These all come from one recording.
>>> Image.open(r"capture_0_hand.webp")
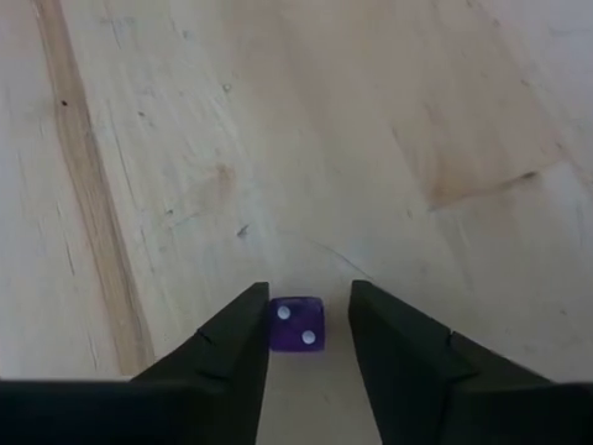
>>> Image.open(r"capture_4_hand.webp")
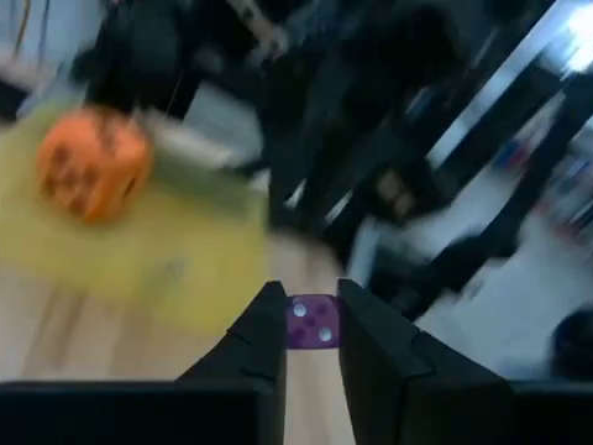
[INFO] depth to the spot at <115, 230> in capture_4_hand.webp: 16.1 in
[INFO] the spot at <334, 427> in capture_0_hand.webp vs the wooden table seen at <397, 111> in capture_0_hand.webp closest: The spot at <334, 427> in capture_0_hand.webp
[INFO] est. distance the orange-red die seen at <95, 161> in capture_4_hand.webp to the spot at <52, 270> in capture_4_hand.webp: 4.0 in
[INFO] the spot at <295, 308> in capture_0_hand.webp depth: 4.1 in
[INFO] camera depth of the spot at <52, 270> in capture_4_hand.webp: 13.1 in
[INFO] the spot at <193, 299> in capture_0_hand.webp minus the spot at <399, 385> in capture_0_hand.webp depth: 1.4 in
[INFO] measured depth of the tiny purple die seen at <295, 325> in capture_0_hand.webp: 4.1 in
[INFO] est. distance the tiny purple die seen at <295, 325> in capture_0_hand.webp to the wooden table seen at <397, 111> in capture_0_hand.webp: 2.8 in
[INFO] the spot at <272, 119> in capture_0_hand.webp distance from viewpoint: 5.0 in
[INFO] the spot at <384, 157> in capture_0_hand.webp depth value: 4.8 in
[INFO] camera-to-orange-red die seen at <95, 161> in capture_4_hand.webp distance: 13.9 in
